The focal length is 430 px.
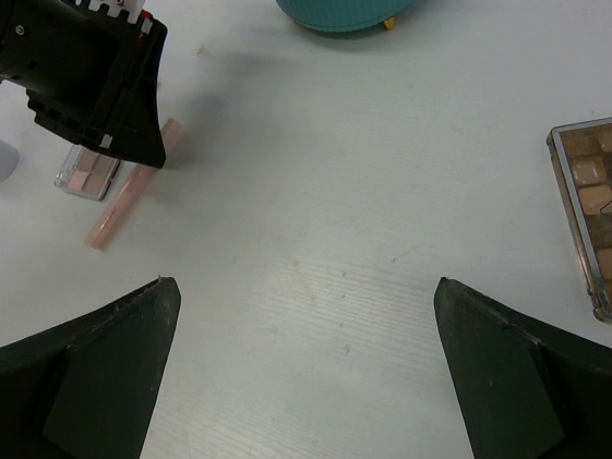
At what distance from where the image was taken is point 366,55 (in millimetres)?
359

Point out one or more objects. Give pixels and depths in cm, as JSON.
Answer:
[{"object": "brown eyeshadow palette", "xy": [611, 216], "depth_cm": 26.5}]

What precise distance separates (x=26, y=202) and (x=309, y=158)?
278mm

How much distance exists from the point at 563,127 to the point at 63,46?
1.053 feet

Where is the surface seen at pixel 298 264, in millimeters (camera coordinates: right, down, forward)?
(-6, 25, 315)

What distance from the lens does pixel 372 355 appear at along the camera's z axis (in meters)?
0.282

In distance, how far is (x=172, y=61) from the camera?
414 mm

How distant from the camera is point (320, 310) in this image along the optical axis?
11.82 inches

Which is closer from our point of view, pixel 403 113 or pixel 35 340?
pixel 35 340

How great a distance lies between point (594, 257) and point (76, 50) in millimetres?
338

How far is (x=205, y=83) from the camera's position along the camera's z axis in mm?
395

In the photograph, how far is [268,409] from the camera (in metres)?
0.287

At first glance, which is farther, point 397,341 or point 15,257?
point 15,257

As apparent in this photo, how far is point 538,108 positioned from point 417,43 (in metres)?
0.109

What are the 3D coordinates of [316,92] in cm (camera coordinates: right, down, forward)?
(0.9, -11.5, 36.0)

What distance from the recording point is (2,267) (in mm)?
386

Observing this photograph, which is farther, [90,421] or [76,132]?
[76,132]

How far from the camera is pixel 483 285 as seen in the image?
0.913 ft
